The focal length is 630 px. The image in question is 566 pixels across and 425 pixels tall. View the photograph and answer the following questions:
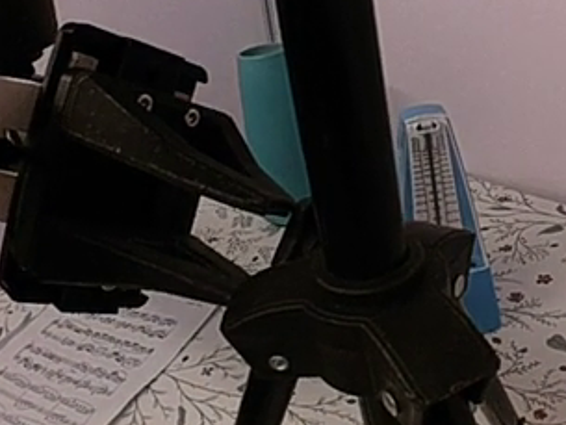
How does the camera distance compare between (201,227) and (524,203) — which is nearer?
(524,203)

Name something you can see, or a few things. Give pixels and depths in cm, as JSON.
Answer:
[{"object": "teal cup", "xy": [273, 121], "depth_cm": 72.3}, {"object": "small blue metronome", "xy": [440, 201], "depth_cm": 51.2}]

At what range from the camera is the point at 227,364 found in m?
0.583

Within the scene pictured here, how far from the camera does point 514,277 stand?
60.0 cm

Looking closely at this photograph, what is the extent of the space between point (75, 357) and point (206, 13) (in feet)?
1.802

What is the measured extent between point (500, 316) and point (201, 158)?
452 mm

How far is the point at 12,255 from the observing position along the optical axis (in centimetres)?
21.6

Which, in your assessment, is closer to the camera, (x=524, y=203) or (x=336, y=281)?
(x=336, y=281)

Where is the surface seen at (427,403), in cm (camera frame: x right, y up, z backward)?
(2.6, -3.6, -11.4)

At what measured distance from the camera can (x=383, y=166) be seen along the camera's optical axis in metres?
0.122

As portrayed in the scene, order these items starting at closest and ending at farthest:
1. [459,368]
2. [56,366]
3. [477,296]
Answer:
[459,368], [477,296], [56,366]

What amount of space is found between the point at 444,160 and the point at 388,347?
1.309ft

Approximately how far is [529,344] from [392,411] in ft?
1.441

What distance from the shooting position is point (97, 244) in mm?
192

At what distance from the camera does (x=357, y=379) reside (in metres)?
0.131

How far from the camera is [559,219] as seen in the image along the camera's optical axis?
671 mm

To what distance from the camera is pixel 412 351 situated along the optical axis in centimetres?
12.1

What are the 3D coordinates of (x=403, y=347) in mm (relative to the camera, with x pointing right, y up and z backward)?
(23, -27, -122)
